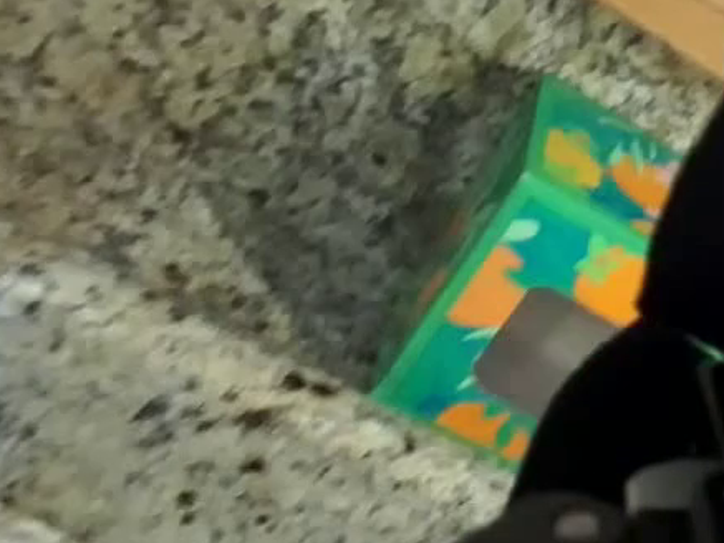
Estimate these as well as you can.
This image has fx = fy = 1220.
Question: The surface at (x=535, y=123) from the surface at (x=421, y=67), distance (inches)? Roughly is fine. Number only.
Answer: 3

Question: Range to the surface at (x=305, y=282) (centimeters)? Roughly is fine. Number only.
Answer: 54

